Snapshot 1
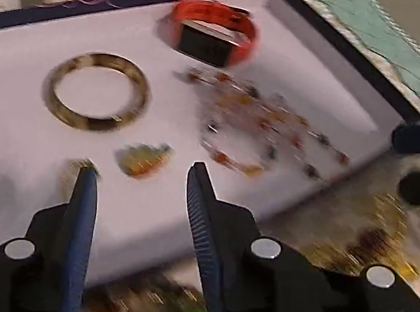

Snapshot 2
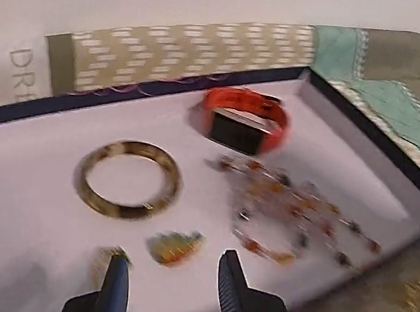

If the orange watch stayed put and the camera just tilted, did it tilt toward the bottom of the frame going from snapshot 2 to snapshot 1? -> yes
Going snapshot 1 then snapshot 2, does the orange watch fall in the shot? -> yes
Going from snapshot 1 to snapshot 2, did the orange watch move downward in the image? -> yes
